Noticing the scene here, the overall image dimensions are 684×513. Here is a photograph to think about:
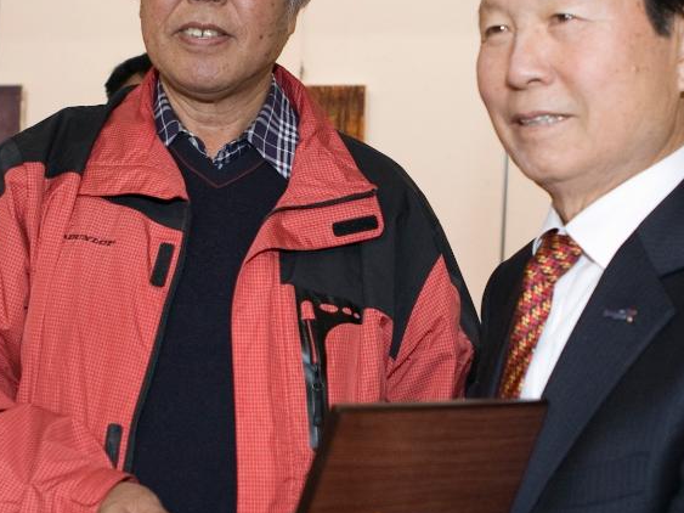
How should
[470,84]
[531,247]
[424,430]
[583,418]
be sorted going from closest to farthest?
1. [424,430]
2. [583,418]
3. [531,247]
4. [470,84]

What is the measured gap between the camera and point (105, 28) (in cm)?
586

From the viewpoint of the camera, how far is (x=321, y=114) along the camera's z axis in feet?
6.62

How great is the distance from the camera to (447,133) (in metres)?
5.31

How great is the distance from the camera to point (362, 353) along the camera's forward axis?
1.76 metres

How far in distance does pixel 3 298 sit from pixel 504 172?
373 cm

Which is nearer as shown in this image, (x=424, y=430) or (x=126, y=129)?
(x=424, y=430)

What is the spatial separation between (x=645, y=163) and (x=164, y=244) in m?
0.70

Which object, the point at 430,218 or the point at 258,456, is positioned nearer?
the point at 258,456

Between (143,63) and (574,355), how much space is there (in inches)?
94.1

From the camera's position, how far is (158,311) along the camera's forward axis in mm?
1683

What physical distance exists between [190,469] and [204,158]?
1.71ft

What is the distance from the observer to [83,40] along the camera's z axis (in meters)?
5.89

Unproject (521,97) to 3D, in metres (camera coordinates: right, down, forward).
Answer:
(0.21, -0.18, 1.39)

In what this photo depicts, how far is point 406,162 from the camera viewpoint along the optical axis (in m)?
5.39

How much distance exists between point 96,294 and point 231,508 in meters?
0.36

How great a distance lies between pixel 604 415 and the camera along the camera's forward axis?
1230 millimetres

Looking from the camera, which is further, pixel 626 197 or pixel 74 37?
pixel 74 37

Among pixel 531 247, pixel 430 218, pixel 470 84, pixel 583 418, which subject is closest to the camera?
pixel 583 418

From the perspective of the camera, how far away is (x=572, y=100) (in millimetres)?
1356

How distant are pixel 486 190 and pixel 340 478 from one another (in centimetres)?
432

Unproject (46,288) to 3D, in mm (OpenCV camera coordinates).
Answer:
(-431, 47, 1715)

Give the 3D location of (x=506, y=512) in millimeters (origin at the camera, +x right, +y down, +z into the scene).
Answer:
(170, 265, 1233)
